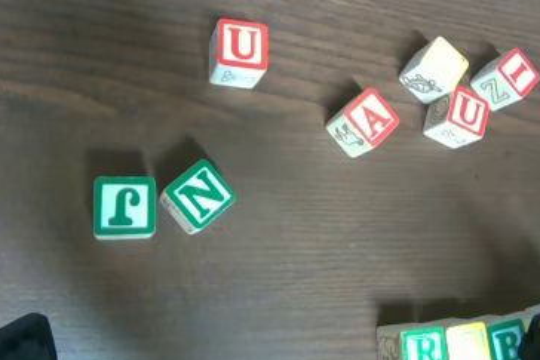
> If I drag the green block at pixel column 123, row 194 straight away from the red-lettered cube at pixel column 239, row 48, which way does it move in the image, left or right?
left
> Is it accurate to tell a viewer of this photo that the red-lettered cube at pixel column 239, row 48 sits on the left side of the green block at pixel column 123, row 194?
no
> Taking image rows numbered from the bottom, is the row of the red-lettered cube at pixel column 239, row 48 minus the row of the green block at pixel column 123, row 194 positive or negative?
positive
